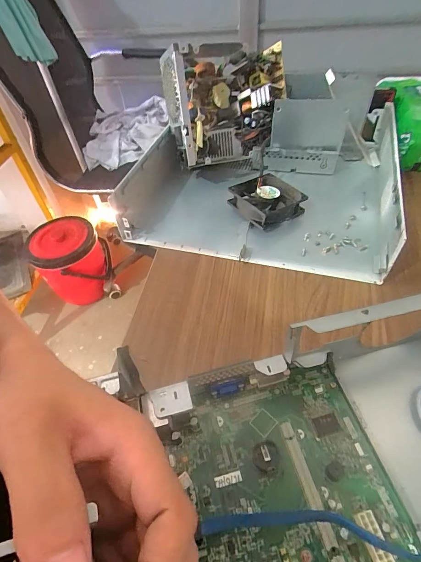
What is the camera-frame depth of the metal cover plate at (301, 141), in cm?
48.1
